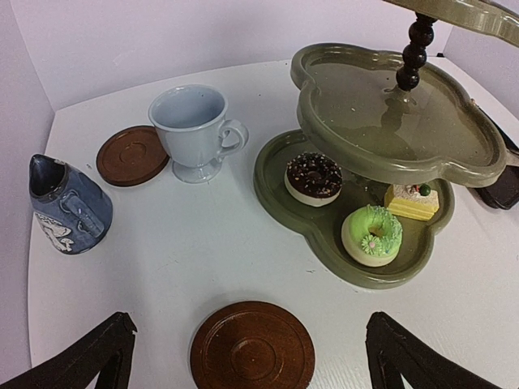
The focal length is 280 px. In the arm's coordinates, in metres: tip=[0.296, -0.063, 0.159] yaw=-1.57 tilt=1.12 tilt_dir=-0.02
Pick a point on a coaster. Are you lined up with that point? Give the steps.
Coaster: pixel (251, 344)
Spot straight below the gripper: (244, 358)
Error right in the picture ~ 0.006 m
Error up in the picture ~ 0.013 m
Picture right, in the arm's axes = (cos(yaw), sin(yaw)) = (cos(-1.57), sin(-1.57)) = (0.001, -1.000)
Picture up, in the arm's axes = (-sin(yaw), cos(yaw)) = (1.000, 0.001)
Move = error right * picture right + error up * picture up = 0.006 * (0.001, -1.000) + 0.013 * (1.000, 0.001) = (0.013, -0.006) m
Target = tip + move = (0.296, -0.063) + (0.013, -0.006) = (0.309, -0.069) m
Length of the move = sqrt(0.013**2 + (-0.006)**2) = 0.014 m
Lined up (within 0.02 m)? 0.014 < 0.02, so yes
